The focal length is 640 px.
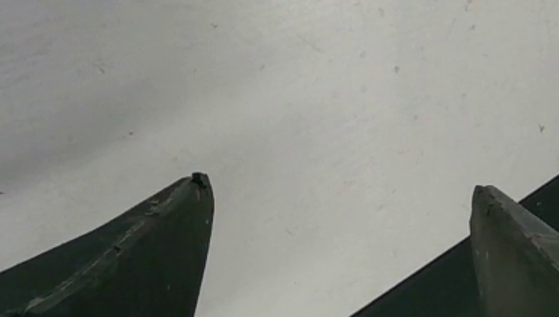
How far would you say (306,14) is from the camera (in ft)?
0.784

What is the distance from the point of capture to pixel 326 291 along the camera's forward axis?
0.286 metres

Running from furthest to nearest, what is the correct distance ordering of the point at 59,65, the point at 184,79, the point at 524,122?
the point at 524,122
the point at 184,79
the point at 59,65

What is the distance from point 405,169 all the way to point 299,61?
8.2 cm

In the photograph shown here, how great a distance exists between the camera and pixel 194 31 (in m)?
0.217

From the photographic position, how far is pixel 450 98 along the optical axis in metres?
0.296

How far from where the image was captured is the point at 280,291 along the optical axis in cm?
27.1

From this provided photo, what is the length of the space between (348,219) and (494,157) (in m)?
0.099

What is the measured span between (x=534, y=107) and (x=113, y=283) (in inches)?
11.52

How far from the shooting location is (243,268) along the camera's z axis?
0.257 m

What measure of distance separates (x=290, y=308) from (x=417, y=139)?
0.094m

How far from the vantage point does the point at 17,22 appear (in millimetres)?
188

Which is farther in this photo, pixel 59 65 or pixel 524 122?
pixel 524 122

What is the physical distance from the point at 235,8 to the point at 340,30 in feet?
0.156

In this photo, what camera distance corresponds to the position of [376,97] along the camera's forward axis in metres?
0.271

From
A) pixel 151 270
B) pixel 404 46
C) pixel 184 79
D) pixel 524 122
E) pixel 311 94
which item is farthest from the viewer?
pixel 524 122

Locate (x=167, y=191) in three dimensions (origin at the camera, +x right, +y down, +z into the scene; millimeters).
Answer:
(-23, 7, 138)

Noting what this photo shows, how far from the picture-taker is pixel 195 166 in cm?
23.2

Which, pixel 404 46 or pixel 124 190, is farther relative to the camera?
pixel 404 46

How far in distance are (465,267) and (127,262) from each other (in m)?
0.269

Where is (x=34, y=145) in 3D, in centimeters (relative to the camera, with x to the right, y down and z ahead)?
(-7.2, -0.4, 20.1)

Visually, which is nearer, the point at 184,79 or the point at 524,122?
the point at 184,79

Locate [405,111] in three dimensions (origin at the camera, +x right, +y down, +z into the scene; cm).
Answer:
(5.7, -2.1, 28.2)
